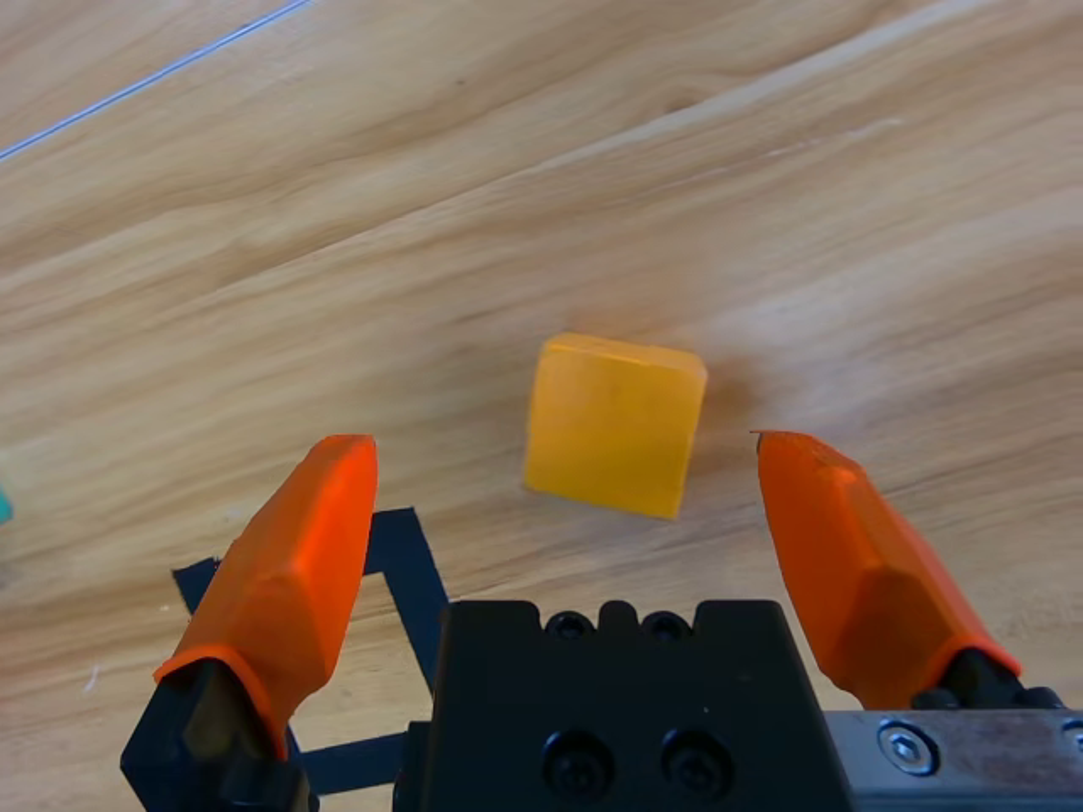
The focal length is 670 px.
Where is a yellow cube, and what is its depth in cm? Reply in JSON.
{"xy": [615, 405], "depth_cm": 16.0}
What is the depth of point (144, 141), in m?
0.21
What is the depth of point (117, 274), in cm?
22.1
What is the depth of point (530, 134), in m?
0.19
